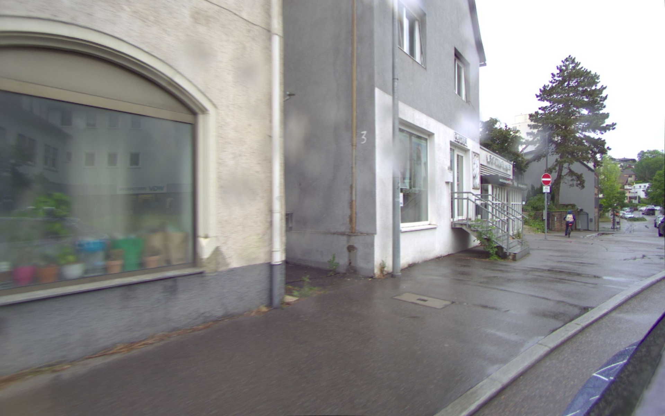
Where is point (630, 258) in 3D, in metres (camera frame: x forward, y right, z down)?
(9.46, 8.31, 1.45)

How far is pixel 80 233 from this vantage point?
11.5 ft

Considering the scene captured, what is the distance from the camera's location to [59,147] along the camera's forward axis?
3227 mm

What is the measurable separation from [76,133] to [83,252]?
116cm

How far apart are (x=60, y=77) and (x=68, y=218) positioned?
4.12 feet

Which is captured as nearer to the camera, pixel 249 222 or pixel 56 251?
pixel 56 251

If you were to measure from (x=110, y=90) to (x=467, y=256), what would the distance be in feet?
29.5

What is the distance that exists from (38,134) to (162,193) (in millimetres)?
1222

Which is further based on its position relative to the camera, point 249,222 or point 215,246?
point 249,222

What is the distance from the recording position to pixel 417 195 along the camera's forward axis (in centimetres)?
878

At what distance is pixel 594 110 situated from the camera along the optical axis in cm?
3606

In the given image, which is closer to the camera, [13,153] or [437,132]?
[13,153]

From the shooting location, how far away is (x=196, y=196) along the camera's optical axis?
4.13 m

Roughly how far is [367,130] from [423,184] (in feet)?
10.7

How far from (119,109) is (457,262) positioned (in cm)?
762

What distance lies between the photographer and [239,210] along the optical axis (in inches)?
173

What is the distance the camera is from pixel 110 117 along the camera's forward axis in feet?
12.3

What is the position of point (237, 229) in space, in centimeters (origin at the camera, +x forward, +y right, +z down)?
(434, -114, 31)

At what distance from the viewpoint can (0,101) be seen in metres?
3.12

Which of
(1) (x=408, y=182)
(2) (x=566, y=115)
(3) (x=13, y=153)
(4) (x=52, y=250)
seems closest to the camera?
(3) (x=13, y=153)

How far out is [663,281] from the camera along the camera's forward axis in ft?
22.2

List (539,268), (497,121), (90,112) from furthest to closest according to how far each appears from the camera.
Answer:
(497,121)
(539,268)
(90,112)

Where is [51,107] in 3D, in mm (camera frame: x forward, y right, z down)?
(3285, -2642, -887)
